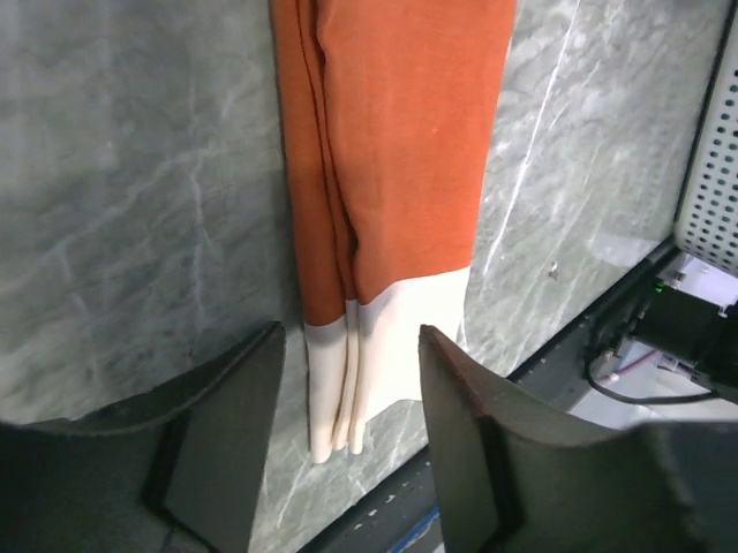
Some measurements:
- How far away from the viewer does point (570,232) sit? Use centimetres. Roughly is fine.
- 28 cm
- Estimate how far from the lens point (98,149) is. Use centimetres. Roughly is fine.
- 10 cm
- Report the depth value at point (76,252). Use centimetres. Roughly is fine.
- 10 cm
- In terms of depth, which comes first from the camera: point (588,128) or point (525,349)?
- point (588,128)
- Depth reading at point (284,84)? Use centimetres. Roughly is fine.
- 11 cm
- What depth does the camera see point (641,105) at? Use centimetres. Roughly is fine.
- 28 cm
